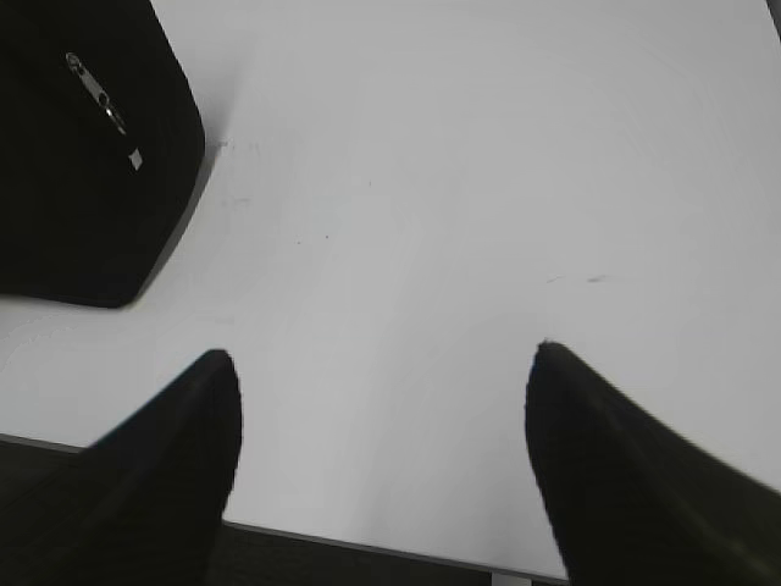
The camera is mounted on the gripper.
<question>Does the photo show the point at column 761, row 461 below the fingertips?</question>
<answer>Yes.</answer>
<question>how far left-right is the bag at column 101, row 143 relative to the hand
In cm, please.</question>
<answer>15.8 cm to the left.</answer>
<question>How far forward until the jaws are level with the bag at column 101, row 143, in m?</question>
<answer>Approx. 0.249 m.</answer>
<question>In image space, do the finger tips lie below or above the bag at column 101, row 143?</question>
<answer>Below.</answer>
